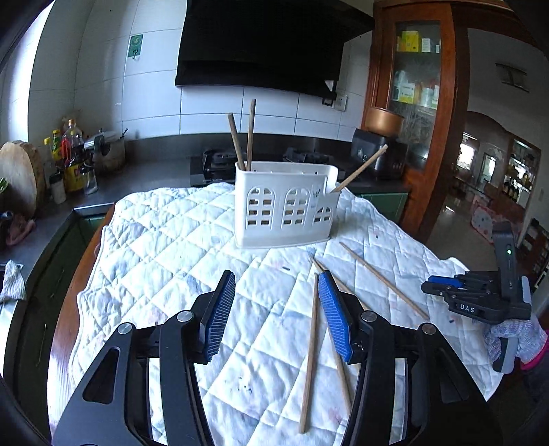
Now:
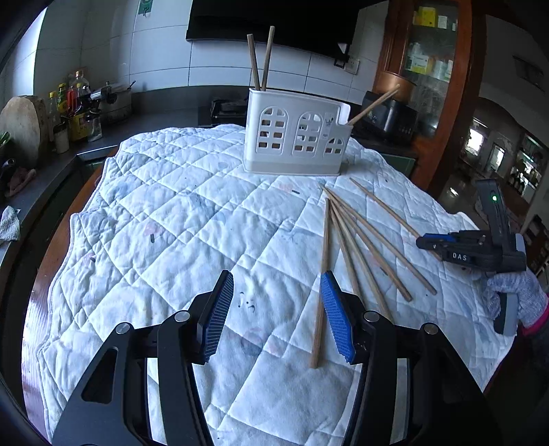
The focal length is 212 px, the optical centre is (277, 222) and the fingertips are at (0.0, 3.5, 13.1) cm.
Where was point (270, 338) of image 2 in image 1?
[265, 412]
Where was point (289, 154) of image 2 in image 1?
[279, 229]
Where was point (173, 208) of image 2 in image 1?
[172, 293]
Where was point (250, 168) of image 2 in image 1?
[242, 244]
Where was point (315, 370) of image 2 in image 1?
[302, 434]
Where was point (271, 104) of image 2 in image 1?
[258, 183]
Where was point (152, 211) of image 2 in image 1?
[153, 295]
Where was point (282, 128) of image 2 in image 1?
[270, 205]
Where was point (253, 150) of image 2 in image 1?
[243, 228]
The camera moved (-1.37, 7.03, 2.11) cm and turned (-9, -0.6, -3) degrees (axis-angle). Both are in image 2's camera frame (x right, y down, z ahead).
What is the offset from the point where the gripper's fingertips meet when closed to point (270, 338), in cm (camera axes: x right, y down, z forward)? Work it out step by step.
Same point in image 1: (265, 412)
Lens distortion: too large to triangulate
Depth by eye ~ 15.3 cm
Right of the camera ~ -0.6 cm
Down from the camera ~ 9.4 cm
From the fingertips = (right, down, depth) - fingertips = (-0.6, 9.4, 15.3) - (0.0, 3.5, 13.1) = (-0.6, 5.9, 2.2) cm
If I closed now, would that point be between the fingertips? no
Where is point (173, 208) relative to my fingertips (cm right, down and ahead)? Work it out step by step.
Same point in image 1: (172, 293)
Lens distortion: too large to triangulate
Depth by eye ~ 25.9 cm
Right of the camera ~ -13.8 cm
Down from the camera ~ -1.8 cm
From the fingertips = (right, down, depth) - fingertips = (-13.8, -1.8, 25.9) - (0.0, 3.5, 13.1) = (-13.8, -5.3, 12.8) cm
If I closed now, would that point be between the fingertips? no
